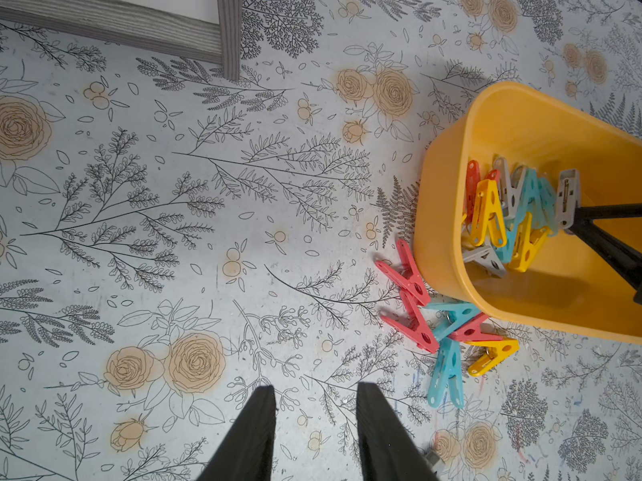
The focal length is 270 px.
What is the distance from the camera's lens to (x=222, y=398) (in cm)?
18.8

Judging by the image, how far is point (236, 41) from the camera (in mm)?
168

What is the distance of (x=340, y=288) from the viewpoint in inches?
8.69

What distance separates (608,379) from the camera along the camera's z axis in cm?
30.4

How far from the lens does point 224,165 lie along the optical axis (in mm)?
199

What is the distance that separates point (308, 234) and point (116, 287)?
0.447ft

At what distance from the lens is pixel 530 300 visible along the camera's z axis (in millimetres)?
273

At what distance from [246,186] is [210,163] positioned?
0.030 m

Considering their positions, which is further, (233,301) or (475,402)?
(475,402)

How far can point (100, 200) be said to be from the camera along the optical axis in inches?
6.81

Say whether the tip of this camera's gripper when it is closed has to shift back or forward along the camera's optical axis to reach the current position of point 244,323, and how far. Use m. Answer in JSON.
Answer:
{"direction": "forward", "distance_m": 0.101}

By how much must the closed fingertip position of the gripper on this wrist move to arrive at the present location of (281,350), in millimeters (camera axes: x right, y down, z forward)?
(-27, 27, 108)

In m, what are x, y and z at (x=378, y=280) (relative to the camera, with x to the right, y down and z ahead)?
(0.048, 0.032, 0.232)

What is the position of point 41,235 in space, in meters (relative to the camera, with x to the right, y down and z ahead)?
(-0.176, -0.003, 0.162)

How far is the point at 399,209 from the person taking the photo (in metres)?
0.242

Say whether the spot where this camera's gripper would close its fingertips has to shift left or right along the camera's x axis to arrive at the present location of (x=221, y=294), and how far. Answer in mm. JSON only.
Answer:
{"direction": "left", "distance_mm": 68}

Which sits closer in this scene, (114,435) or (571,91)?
(114,435)

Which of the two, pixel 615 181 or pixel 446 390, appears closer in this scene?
pixel 446 390

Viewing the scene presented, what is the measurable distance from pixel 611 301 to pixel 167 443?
429mm

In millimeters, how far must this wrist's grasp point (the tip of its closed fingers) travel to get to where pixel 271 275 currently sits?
117

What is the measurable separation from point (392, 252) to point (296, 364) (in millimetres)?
117

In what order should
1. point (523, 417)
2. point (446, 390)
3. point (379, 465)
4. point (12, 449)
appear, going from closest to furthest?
point (379, 465)
point (12, 449)
point (446, 390)
point (523, 417)

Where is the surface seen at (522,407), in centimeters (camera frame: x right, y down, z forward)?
(19.2, 15.0, 26.7)

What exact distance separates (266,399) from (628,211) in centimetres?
32.1

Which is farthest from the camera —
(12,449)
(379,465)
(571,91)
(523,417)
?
(571,91)

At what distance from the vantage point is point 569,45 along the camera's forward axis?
32.1cm

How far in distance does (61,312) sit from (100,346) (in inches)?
1.21
